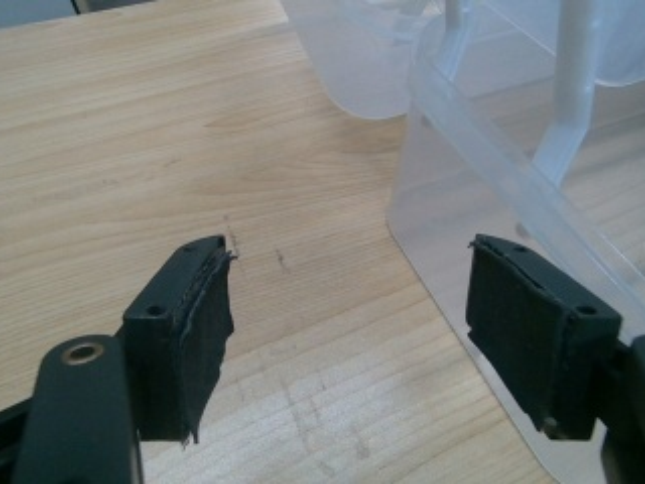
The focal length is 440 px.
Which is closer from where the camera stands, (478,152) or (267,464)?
(478,152)

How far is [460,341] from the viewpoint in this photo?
21.2cm

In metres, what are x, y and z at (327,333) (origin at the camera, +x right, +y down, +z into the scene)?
(0.002, 0.044, 0.211)

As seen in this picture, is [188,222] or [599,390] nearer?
[599,390]

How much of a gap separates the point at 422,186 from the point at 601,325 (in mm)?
139

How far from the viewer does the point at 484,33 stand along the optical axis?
0.16m

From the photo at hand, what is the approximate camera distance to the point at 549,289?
78 mm

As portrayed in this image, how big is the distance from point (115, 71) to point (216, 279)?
0.30 meters

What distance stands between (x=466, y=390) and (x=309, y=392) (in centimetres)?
7.1

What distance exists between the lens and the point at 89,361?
6.4 centimetres

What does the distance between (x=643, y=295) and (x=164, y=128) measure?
274 mm

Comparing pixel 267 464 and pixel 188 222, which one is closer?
pixel 267 464

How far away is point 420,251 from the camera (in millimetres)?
223

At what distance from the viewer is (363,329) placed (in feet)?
0.70

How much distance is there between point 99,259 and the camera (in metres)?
0.23

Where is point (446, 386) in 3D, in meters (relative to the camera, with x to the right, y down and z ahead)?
(0.056, 0.065, 0.199)

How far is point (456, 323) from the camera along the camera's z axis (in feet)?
0.70

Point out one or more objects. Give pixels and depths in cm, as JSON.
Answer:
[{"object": "desk", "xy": [97, 152], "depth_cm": 27.4}]
